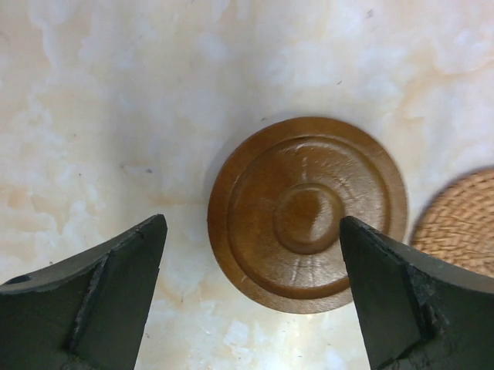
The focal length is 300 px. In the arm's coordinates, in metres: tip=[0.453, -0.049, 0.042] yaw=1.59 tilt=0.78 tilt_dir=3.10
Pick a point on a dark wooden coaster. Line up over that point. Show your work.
Dark wooden coaster: pixel (307, 212)
Where the gripper would land: (251, 219)
Error right in the image ~ 0.031 m
Error up in the image ~ 0.003 m
Image right, in the arm's axes = (cos(yaw), sin(yaw)) = (cos(1.59), sin(1.59)) = (-0.019, 1.000)
Image up, in the arm's axes = (-sin(yaw), cos(yaw)) = (-1.000, -0.019)
Move = error right * image right + error up * image up = 0.031 * (-0.019, 1.000) + 0.003 * (-1.000, -0.019) = (-0.004, 0.031) m
Goal = tip + move = (0.453, -0.049) + (-0.004, 0.031) = (0.449, -0.018) m
Distance to move = sqrt((-0.004)**2 + 0.031**2) = 0.031 m
Already lined up (within 0.02 m)? 0.031 >= 0.02, so no
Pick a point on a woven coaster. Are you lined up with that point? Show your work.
Woven coaster: pixel (463, 223)
Where the gripper would land: (251, 219)
Error right in the image ~ 0.124 m
Error up in the image ~ -0.005 m
Image right, in the arm's axes = (cos(yaw), sin(yaw)) = (cos(1.59), sin(1.59)) = (-0.019, 1.000)
Image up, in the arm's axes = (-sin(yaw), cos(yaw)) = (-1.000, -0.019)
Move = error right * image right + error up * image up = 0.124 * (-0.019, 1.000) + (-0.005) * (-1.000, -0.019) = (0.003, 0.124) m
Goal = tip + move = (0.453, -0.049) + (0.003, 0.124) = (0.456, 0.075) m
Distance to move = sqrt(0.003**2 + 0.124**2) = 0.124 m
Lined up (within 0.02 m)? 0.124 >= 0.02, so no
